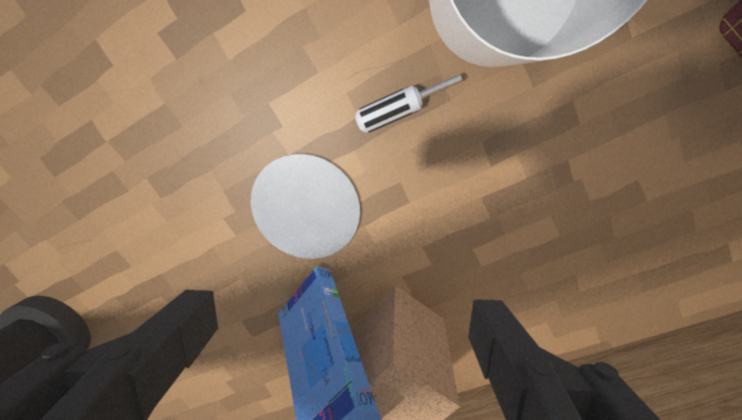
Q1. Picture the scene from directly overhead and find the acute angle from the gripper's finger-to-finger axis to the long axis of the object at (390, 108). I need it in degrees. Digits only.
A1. 25

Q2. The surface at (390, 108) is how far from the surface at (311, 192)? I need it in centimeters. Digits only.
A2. 10.3

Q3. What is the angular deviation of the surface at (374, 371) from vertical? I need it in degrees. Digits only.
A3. 0

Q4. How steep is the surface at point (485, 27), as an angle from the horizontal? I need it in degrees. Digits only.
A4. 0

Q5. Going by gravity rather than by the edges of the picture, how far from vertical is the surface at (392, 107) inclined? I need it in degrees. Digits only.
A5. 83

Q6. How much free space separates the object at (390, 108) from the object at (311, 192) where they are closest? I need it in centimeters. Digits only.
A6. 4.0

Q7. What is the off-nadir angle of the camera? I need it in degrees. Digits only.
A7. 21

